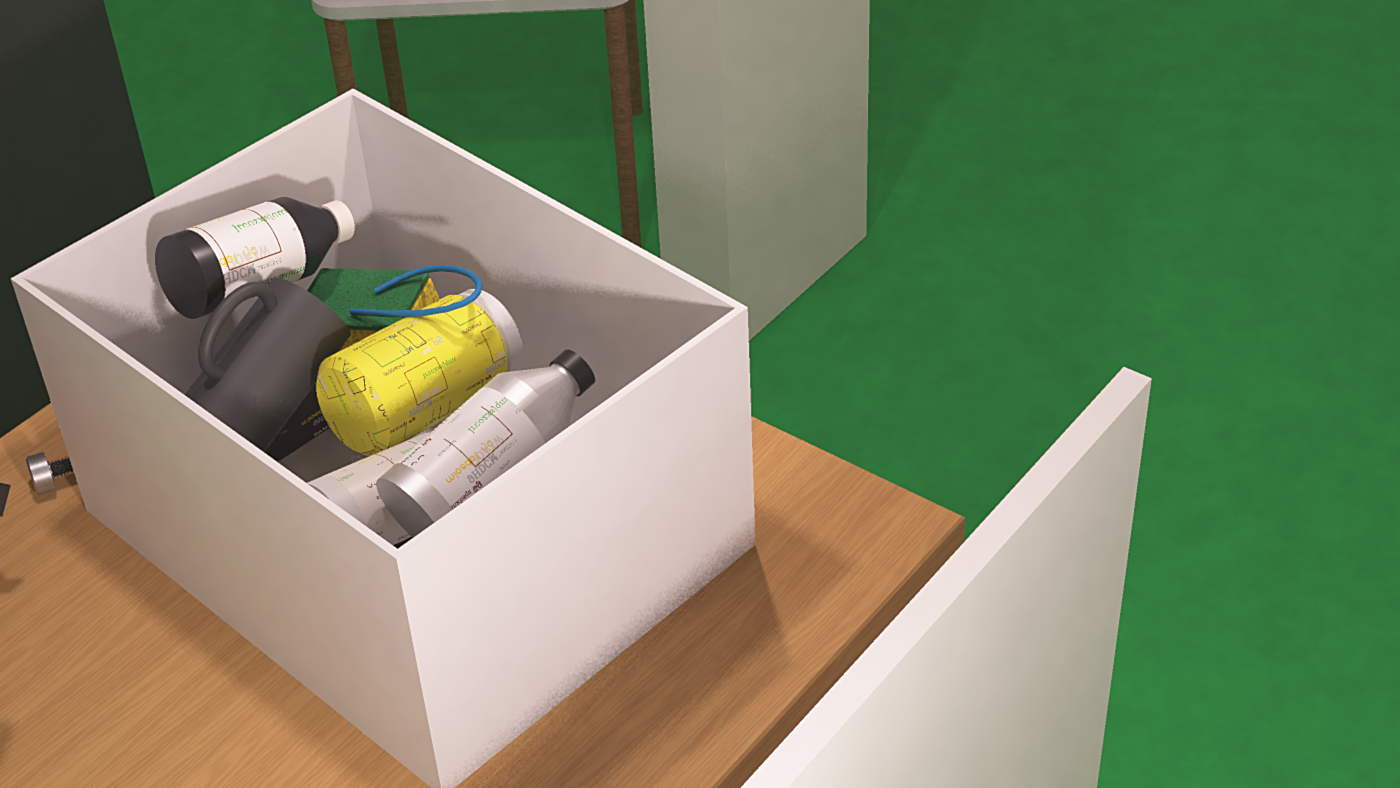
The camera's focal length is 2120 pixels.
Operator: distance from the mug at pixel column 265, row 358 to point column 637, row 588? Give it in centimetres.
Robot: 30 centimetres.
Operator: What's the camera depth reading for the bottle at pixel column 483, row 440? Give it in centimetres.
Robot: 135 centimetres.
Operator: Point column 287, row 145 farther than point column 421, row 746 by? Give it in centimetres.
Robot: 21 centimetres.
Operator: Ranking the mug at pixel column 265, row 358 and point column 1205, row 527 by distance from the camera, which comes out farther?
Robot: Point column 1205, row 527.
Operator: depth from camera for point column 767, row 195
Give it in centimetres.
Robot: 286 centimetres.
